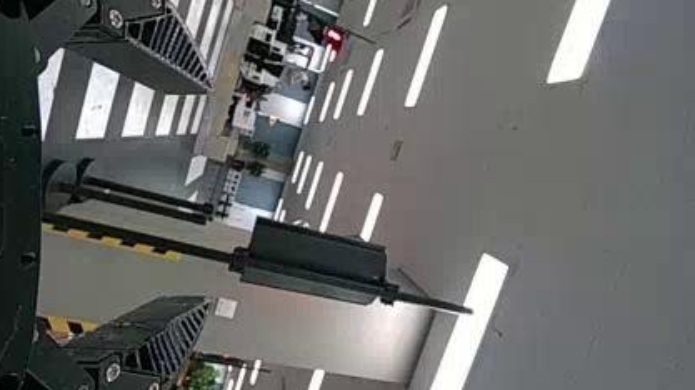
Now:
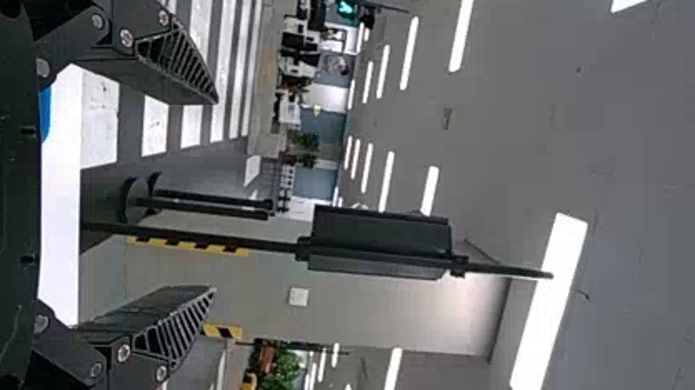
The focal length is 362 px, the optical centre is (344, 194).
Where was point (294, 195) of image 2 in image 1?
[236, 202]
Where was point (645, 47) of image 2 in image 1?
[570, 118]
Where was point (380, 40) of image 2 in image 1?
[345, 64]
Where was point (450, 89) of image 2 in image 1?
[404, 122]
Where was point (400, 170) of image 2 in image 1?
[346, 193]
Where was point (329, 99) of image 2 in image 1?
[286, 111]
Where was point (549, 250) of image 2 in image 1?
[472, 287]
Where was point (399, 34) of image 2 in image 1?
[363, 62]
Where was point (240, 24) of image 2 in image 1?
[207, 22]
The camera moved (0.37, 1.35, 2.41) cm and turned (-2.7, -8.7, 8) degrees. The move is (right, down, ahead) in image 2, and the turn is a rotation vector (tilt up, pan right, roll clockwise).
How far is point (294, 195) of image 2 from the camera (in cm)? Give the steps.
Match in image 1: (236, 202)
Lens distortion: small
With the camera's turn undone = (236, 202) rotated by (2.7, 8.7, -8) degrees = (294, 196)
Parallax in y = 196 - 195 = 1 px, too small to triangulate
Depth by eye: about 937.2 cm
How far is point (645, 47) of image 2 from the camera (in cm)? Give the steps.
Match in image 1: (570, 118)
Lens distortion: small
With the camera's turn undone = (570, 118) rotated by (2.7, 8.7, -8) degrees = (643, 51)
Parallax in y = 51 - 47 = 4 px, too small to triangulate
Depth by eye: about 177.8 cm
